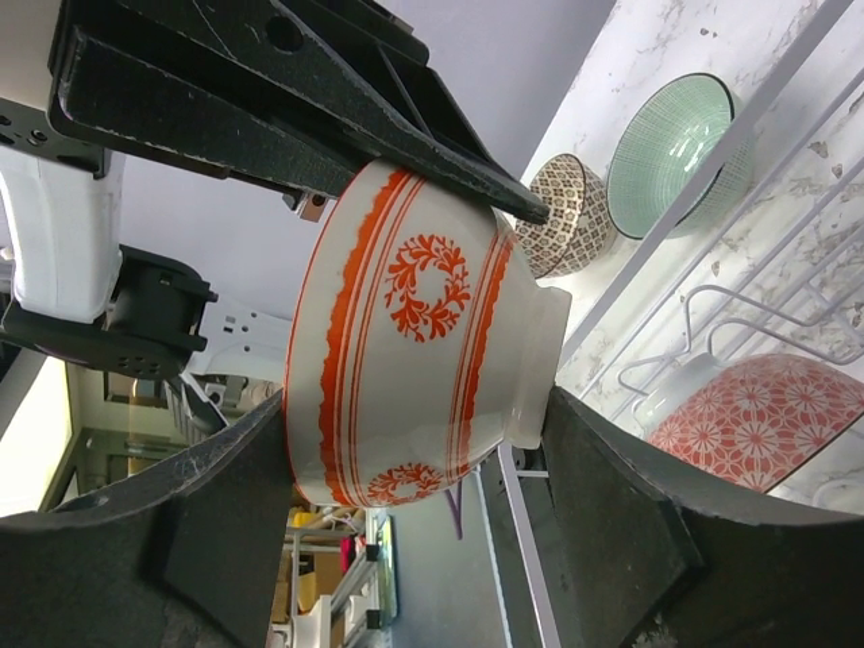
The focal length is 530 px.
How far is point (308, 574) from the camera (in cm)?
353.8
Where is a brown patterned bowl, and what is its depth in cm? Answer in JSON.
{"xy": [577, 235], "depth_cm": 43.9}
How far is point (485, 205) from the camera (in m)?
0.14
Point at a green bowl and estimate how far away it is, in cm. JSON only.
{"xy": [677, 128], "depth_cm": 38.5}
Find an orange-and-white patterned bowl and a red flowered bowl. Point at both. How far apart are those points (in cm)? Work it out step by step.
Orange-and-white patterned bowl: at (427, 336), depth ≈ 12.3 cm
Red flowered bowl: at (763, 417), depth ≈ 19.8 cm
Offset in the image plane ≈ 13.1 cm
Depth offset = 19.8 − 12.3 = 7.5 cm
Straight-line distance = √(offset in the image plane² + depth offset²) = √(13.1² + 7.5²) = 15.1 cm
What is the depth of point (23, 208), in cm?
29.3
